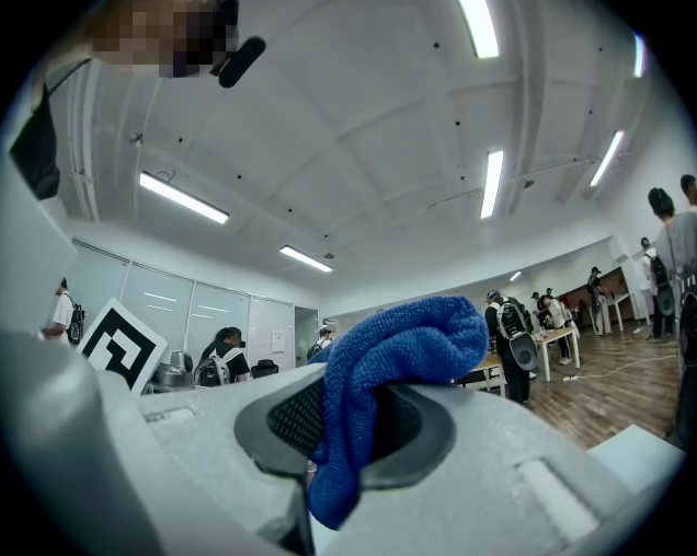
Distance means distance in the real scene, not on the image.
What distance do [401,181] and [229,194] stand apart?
9.538 feet

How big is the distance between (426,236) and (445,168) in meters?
1.773

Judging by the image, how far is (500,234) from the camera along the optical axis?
282.7 cm

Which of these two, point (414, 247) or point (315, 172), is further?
point (414, 247)

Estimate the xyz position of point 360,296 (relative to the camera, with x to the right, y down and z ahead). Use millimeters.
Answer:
(307, 484, 4368)

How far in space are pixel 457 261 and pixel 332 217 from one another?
2872mm

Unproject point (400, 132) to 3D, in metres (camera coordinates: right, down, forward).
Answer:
(0.710, -2.001, 1.791)

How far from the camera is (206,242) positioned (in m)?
2.486

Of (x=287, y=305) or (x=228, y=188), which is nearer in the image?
(x=228, y=188)

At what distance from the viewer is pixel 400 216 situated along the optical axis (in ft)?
10.733

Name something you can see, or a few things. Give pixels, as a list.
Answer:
- cloth (402, 348)

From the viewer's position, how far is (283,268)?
380.7 centimetres

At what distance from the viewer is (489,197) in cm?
163.5

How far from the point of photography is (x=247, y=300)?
2.931 m

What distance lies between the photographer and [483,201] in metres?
1.739

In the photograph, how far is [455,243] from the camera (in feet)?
11.009

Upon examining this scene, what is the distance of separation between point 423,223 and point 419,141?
1845 mm

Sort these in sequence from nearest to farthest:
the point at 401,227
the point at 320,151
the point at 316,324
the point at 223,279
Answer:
the point at 320,151, the point at 223,279, the point at 401,227, the point at 316,324
